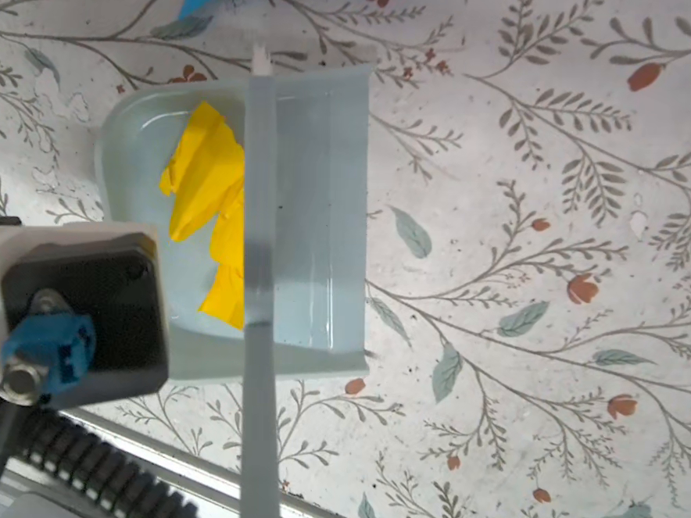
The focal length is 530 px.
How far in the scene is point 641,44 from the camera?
0.213 meters

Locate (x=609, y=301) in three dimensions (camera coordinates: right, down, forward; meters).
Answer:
(0.109, 0.017, 0.242)

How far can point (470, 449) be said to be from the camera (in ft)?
0.886

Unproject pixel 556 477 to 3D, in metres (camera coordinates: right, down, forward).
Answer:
(0.099, 0.100, 0.270)

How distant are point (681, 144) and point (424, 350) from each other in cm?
12.5

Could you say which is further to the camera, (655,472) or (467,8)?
(655,472)

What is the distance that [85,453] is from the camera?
8.8 centimetres

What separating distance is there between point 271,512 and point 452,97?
0.584ft

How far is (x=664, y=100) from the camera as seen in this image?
0.218 meters

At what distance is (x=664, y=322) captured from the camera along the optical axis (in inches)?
9.57

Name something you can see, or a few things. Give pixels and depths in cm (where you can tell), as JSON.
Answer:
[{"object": "pan", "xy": [322, 223]}, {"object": "brush handle", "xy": [259, 384], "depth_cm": 10.0}]

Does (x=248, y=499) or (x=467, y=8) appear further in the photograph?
(x=467, y=8)

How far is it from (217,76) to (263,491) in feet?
0.602

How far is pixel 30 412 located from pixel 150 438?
22.1 cm

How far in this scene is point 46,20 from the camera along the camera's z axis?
0.224 meters

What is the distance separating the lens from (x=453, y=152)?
0.750 feet

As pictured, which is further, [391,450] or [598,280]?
[391,450]

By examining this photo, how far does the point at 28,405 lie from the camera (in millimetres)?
88
